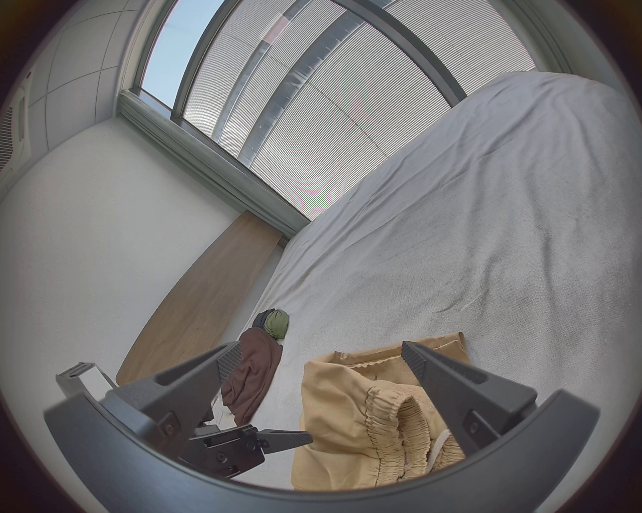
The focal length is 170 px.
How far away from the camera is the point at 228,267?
3.561ft

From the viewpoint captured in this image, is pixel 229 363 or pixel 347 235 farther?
pixel 347 235

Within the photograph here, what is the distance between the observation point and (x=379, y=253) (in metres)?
0.411

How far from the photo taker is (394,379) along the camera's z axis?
0.591 feet

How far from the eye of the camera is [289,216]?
1.377 metres

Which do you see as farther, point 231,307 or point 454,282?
point 231,307

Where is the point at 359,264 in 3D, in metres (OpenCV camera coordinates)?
(0.102, 0.019, 0.452)

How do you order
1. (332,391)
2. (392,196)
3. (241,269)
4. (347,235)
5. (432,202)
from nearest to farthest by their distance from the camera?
1. (332,391)
2. (432,202)
3. (392,196)
4. (347,235)
5. (241,269)

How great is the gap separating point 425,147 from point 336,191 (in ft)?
2.443

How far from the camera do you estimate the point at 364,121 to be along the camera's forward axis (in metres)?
0.899

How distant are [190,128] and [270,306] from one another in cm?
167.8

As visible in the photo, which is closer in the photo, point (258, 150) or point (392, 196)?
point (392, 196)

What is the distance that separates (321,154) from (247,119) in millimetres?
637

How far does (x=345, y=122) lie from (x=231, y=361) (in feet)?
4.148

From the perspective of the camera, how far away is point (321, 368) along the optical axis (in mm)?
165

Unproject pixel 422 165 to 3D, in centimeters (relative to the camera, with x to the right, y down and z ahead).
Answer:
(35.4, -32.1, 50.7)

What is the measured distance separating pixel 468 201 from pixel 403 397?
1.156 ft

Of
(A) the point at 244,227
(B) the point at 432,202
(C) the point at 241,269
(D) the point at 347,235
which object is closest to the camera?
(B) the point at 432,202

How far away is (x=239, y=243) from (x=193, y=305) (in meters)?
0.552

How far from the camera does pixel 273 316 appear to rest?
60.0 centimetres

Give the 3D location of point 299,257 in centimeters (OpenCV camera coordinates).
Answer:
(-11.1, 0.1, 92.2)

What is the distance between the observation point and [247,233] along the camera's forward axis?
1.300 metres

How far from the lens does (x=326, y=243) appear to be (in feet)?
2.441
